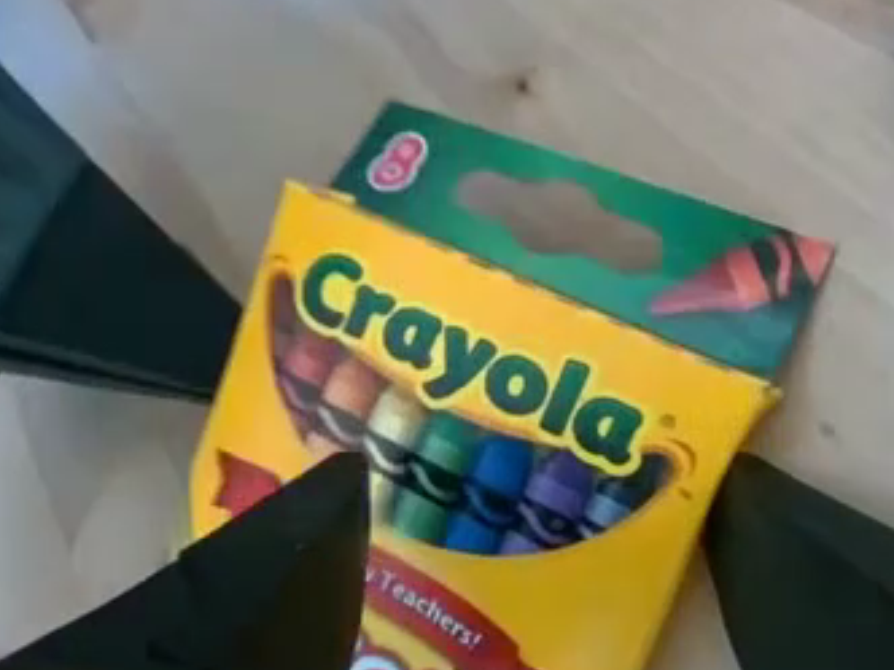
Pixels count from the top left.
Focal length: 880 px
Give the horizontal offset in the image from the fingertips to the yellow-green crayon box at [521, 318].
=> left: 0.1 inches
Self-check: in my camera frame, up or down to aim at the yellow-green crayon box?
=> up
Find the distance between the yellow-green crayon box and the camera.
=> 3.9 inches
